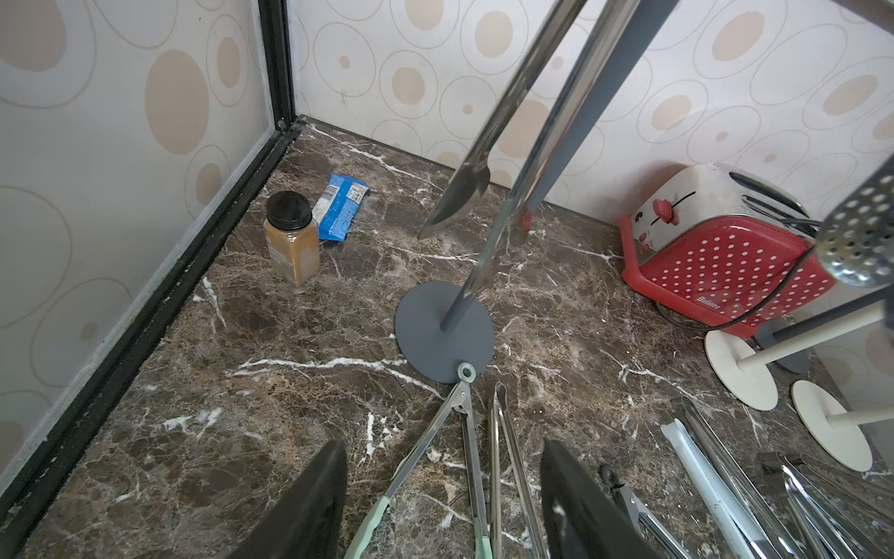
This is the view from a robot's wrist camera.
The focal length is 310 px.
Suppose the left side of the image were blacked out. Would the spice jar be hidden? Return JSON.
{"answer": "yes"}
If this scene were split into depth-ordered layers for compositing, would the layer for the spice jar sit above the layer for the blue wrapper? Return JSON.
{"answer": "yes"}
If every pixel's y were replaced by height minus y, which side would the spice jar land on, right or left? Return JSON.
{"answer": "left"}
If the gripper swept sideways toward the blue wrapper, which of its sides, right or left, would the gripper reach last, as seen from the camera? Return JSON.
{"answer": "left"}
